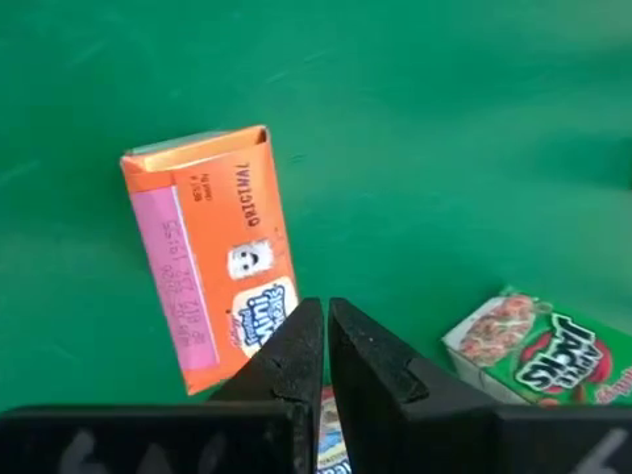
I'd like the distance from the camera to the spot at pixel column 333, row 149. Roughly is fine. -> 260 mm.
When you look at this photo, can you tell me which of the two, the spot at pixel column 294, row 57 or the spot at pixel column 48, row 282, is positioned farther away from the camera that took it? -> The spot at pixel column 294, row 57.
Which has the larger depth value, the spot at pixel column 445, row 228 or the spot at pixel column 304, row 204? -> The spot at pixel column 445, row 228.
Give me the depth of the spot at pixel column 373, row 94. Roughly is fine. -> 264 mm.
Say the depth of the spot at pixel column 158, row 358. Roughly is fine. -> 240 mm.
